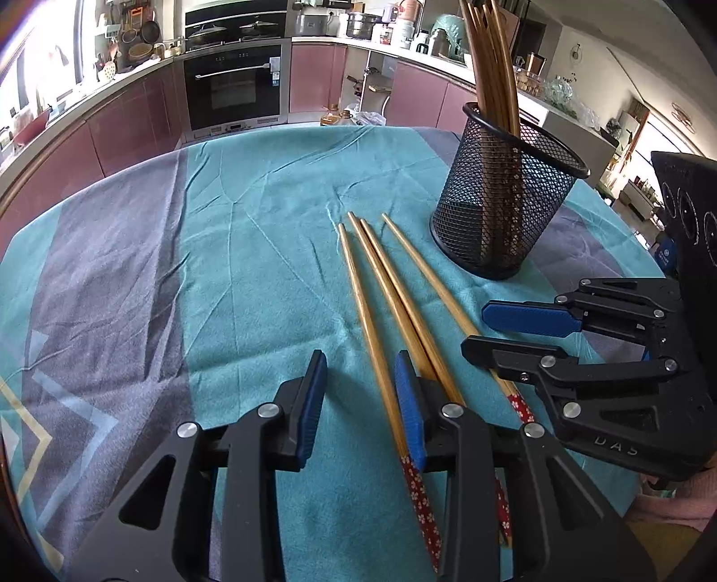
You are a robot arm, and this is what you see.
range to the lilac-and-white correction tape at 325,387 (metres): Lilac-and-white correction tape not visible
the teal tablecloth at 251,269 → the spot at 219,242 length (metres): 0.033
the spot at 307,487 camera depth (metres): 0.090
farther of the spot at 184,386 and the spot at 289,97: spot at 289,97
